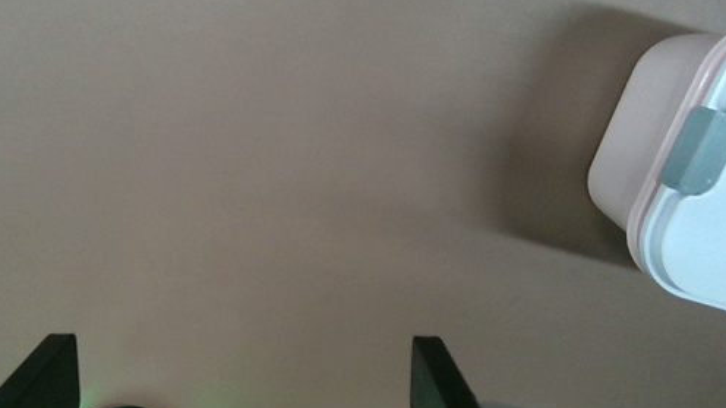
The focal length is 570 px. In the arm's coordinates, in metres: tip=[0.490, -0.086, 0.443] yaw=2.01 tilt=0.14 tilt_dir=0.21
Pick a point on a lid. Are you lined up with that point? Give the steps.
Lid: pixel (687, 218)
Where the gripper would land: (283, 116)
Error right in the picture ≈ 0.329 m
Error up in the picture ≈ -0.064 m
Picture right, in the arm's axes = (cos(yaw), sin(yaw)) = (cos(2.01), sin(2.01)) = (-0.425, 0.905)
Picture up, in the arm's axes = (-sin(yaw), cos(yaw)) = (-0.905, -0.425)
Move = error right * picture right + error up * picture up = 0.329 * (-0.425, 0.905) + (-0.064) * (-0.905, -0.425) = (-0.082, 0.325) m
Target = tip + move = (0.490, -0.086) + (-0.082, 0.325) = (0.408, 0.239) m
Length of the move = sqrt((-0.082)^2 + 0.325^2) = 0.335 m
Lined up (within 0.02 m)? 0.335 >= 0.02, so no
